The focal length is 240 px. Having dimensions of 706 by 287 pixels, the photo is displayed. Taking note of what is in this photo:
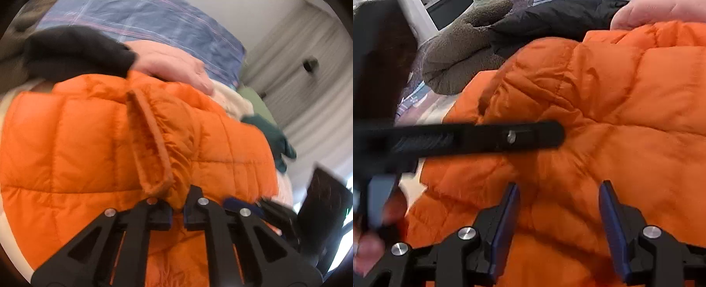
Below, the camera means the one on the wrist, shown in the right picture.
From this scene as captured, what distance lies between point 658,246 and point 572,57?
14.2 cm

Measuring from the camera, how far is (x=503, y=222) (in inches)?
3.55

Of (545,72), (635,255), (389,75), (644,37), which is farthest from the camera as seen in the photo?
(644,37)

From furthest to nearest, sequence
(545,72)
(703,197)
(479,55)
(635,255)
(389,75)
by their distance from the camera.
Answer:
(479,55), (545,72), (389,75), (703,197), (635,255)

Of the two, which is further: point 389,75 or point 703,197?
point 389,75

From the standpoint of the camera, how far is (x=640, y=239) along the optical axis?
0.07 m

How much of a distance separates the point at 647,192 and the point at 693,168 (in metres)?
0.03

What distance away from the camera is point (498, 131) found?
0.387 ft

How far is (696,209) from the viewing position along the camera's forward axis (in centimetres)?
9.8

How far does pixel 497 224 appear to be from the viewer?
88 mm

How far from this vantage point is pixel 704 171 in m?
0.10

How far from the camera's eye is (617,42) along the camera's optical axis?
0.706 ft

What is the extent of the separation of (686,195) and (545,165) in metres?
0.09

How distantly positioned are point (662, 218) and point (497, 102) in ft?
0.42

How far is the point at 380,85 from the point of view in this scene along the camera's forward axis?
0.367 feet

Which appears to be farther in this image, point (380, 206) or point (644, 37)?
point (644, 37)

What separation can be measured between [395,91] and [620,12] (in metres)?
0.27

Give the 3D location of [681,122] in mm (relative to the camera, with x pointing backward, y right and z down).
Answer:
(-123, 92, -11)

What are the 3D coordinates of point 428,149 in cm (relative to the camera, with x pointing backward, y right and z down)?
(-9.9, -4.5, 0.3)

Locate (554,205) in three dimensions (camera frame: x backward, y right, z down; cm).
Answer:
(-14.7, 1.5, 4.0)

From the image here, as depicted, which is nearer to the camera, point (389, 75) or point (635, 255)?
point (635, 255)

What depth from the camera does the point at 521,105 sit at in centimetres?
15.9

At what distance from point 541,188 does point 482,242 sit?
76 mm
